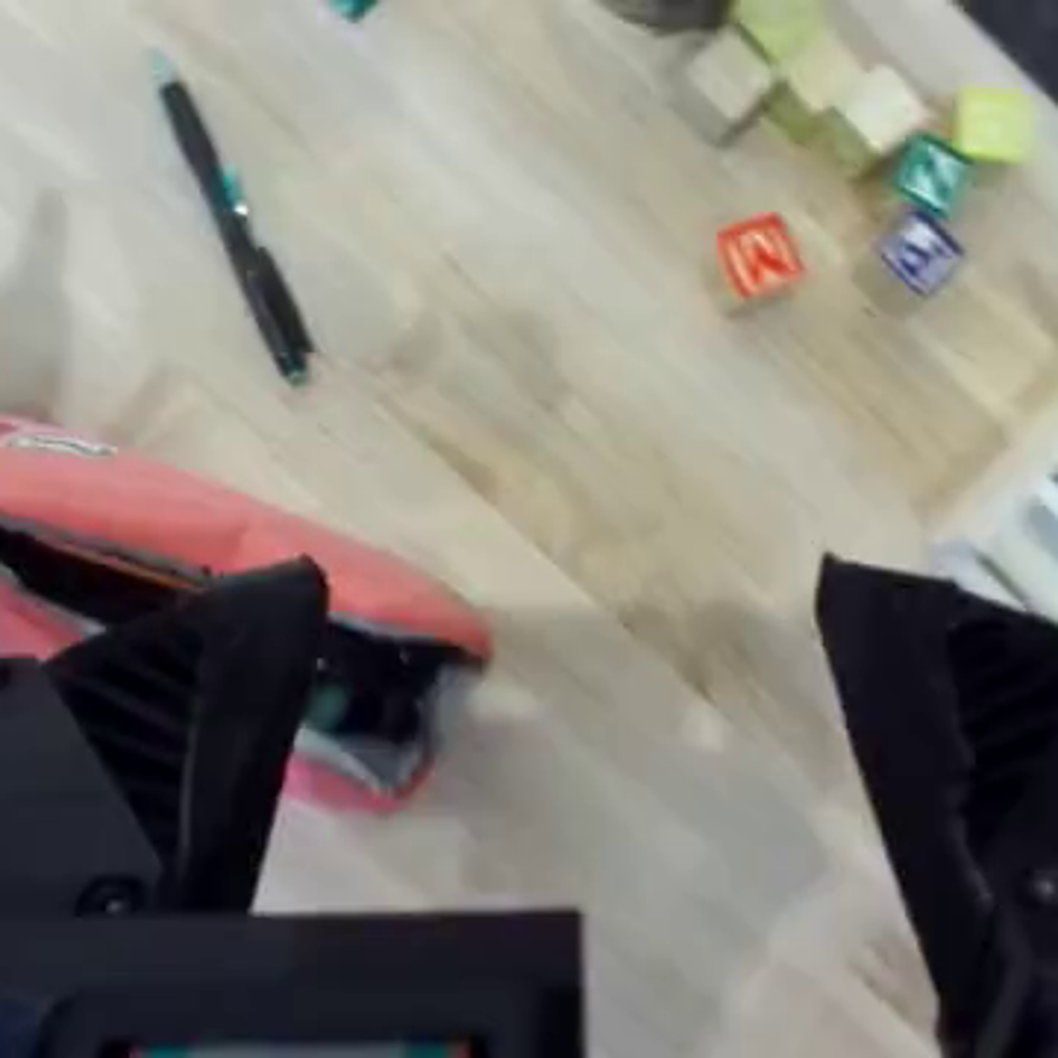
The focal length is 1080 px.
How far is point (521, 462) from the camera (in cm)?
45.0
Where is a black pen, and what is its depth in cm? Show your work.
Pixel: (268, 295)
Endpoints: (161, 57), (305, 379)
Size in pixels = √((305 - 161)² + (379 - 57)²) = 353 px
True size ≈ 14.6 cm
Depth = focal length × true size / size in pixels = 1080 × 14.6 / 353 = 44.7 cm
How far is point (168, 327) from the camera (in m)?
0.43
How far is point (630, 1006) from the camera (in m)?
0.44
